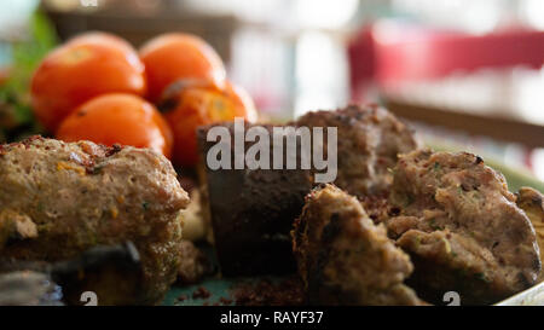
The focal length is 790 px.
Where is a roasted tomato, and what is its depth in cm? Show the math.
Location: (119, 123)
Endpoints: (65, 119), (169, 128)
Apparent size = √((169 − 65)² + (128 − 119)²) = 104 px
True size ≈ 3.5 cm
Depth = focal length × true size ÷ apparent size = 790 × 3.5 ÷ 104 = 26.6 cm
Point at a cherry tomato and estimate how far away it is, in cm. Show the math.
Location: (84, 75)
Endpoints: (32, 99), (136, 52)
Apparent size = √((136 − 32)² + (99 − 52)²) = 114 px
True size ≈ 4.4 cm
Depth = focal length × true size ÷ apparent size = 790 × 4.4 ÷ 114 = 30.5 cm
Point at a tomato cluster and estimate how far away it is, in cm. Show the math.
Location: (136, 93)
Endpoints: (32, 86), (249, 98)
Apparent size = √((249 − 32)² + (98 − 86)²) = 217 px
True size ≈ 8.4 cm
Depth = focal length × true size ÷ apparent size = 790 × 8.4 ÷ 217 = 30.6 cm
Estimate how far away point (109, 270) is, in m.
0.184
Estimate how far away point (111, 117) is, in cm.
26.6
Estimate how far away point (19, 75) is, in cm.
38.8
